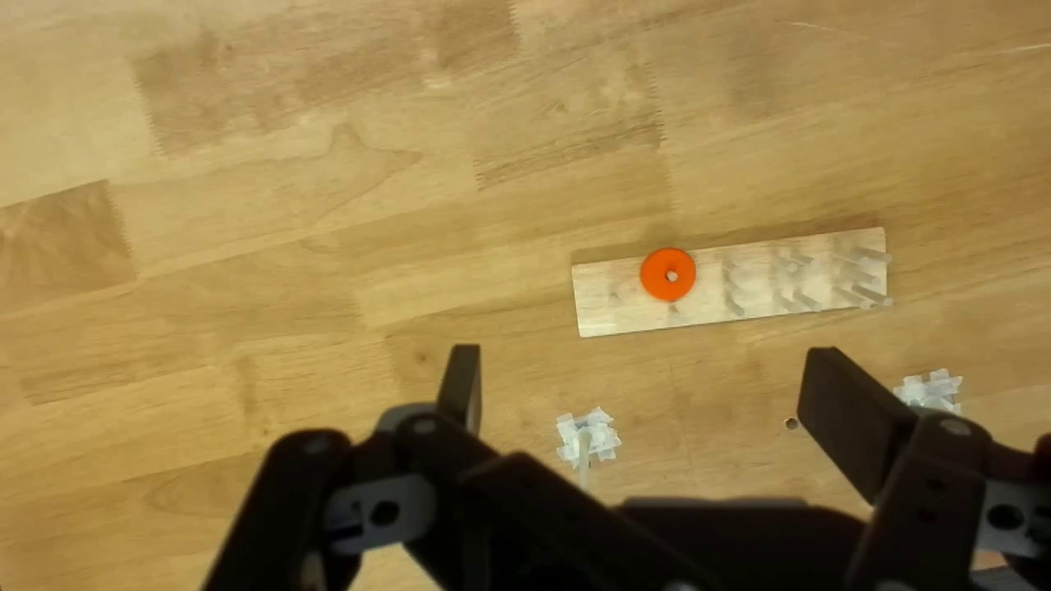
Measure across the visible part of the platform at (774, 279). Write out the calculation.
True size ≈ 21.4 cm
Edges: (575, 303), (886, 266)
Size in the image = √((886 − 575)² + (303 − 266)²) = 313 px
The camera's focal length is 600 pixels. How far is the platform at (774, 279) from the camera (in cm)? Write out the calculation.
Depth = focal length × true size ÷ size in the image = 600 × 21.4 ÷ 313 = 41.0 cm
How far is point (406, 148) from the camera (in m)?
0.430
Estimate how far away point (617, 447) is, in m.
0.468
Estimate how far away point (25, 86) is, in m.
0.437
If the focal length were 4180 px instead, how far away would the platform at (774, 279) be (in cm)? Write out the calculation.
Depth = focal length × true size ÷ size in the image = 4180 × 21.4 ÷ 313 = 285.8 cm
